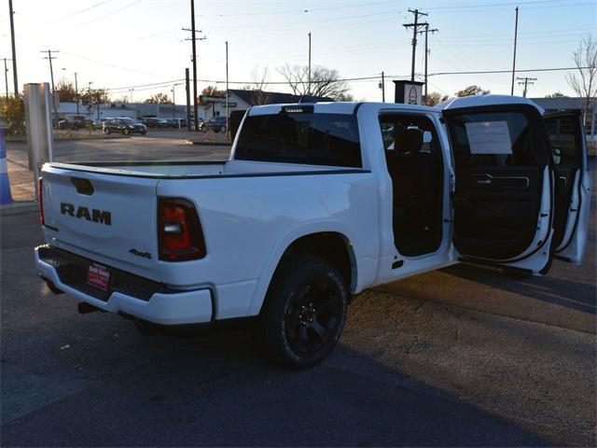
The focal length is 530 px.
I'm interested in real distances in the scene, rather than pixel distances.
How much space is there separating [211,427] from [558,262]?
18.2 feet

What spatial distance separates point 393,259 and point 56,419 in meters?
2.74

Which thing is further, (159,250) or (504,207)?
(504,207)

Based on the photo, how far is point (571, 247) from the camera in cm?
508

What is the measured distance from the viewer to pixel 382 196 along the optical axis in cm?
419

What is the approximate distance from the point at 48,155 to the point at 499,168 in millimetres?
9935

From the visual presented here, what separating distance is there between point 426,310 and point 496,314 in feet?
2.13

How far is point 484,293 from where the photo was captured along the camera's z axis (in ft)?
18.3

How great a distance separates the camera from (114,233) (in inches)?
130

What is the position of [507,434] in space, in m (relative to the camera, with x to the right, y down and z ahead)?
(1.20, 1.20, 3.01)

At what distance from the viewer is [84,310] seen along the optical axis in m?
3.76

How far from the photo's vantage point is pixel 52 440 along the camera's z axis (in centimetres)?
291

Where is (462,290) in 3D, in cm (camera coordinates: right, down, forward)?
(176, 72, 566)

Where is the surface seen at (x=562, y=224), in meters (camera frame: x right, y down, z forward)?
(2.54, 0.00, 5.05)

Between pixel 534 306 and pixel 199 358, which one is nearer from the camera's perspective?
pixel 199 358

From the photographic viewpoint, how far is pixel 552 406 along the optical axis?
332cm

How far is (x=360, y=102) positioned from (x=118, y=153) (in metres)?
24.5

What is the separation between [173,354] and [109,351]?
51 centimetres

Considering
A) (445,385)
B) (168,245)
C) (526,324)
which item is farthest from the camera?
(526,324)

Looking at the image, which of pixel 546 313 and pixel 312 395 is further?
pixel 546 313

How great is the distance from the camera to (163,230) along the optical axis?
2.99m

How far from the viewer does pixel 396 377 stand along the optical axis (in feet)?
12.0

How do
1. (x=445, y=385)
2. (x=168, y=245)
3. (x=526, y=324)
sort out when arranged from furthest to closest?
1. (x=526, y=324)
2. (x=445, y=385)
3. (x=168, y=245)
